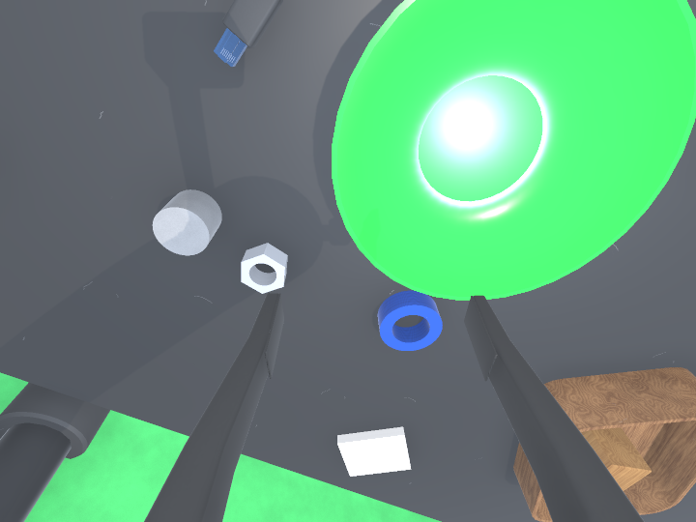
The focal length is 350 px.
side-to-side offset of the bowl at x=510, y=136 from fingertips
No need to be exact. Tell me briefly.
9 centimeters to the right.
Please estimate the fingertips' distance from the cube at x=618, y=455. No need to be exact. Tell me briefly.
I estimate 41 centimeters.
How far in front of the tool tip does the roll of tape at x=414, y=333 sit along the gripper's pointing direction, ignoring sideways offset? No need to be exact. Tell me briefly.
12 centimeters or so.
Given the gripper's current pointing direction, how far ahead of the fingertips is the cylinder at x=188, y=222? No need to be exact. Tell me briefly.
About 10 centimeters.
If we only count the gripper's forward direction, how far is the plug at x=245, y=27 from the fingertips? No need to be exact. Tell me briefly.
12 centimeters forward.
